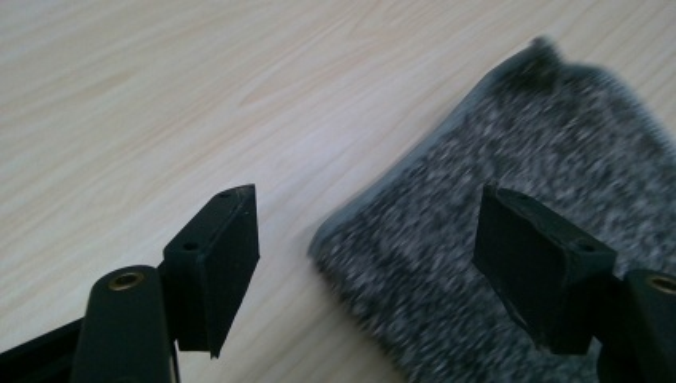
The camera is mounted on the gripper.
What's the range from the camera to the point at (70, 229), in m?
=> 0.155
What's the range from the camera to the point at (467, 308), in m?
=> 0.136
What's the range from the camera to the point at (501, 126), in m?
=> 0.169
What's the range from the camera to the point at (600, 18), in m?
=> 0.206
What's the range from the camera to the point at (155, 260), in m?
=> 0.149
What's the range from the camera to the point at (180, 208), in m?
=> 0.159
